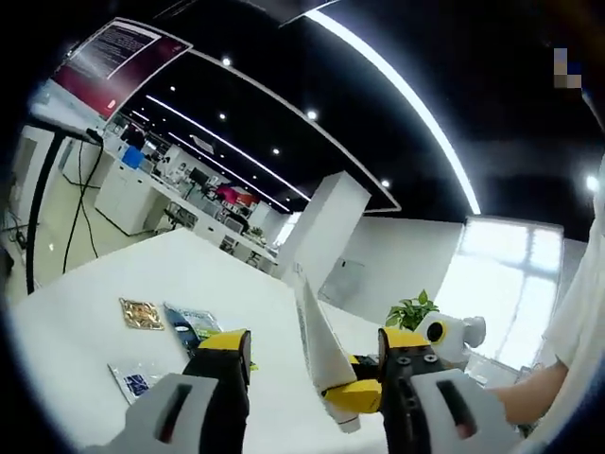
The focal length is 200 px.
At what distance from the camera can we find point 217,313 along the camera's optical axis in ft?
1.17

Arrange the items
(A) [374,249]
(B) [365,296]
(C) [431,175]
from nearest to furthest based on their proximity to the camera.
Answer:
(C) [431,175]
(B) [365,296]
(A) [374,249]

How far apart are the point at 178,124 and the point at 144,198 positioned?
400.7 centimetres

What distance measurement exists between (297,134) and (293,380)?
3445mm

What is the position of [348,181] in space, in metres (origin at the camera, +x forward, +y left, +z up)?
(3.189, -0.622, 0.955)

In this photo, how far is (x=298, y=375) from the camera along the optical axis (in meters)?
0.29

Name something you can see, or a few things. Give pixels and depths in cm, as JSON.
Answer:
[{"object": "tube", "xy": [317, 344], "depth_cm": 12.7}]

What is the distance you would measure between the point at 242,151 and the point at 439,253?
4.63 metres

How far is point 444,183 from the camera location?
223.4 centimetres

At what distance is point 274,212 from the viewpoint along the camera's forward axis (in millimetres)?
5150

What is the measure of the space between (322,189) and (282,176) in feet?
6.08

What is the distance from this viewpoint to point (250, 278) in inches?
31.95

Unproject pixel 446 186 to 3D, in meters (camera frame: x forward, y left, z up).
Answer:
(2.254, -1.895, 0.724)

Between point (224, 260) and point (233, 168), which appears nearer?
point (224, 260)

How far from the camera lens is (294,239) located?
3228mm

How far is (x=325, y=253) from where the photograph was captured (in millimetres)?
3143

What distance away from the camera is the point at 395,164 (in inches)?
100.07

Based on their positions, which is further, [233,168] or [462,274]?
[233,168]
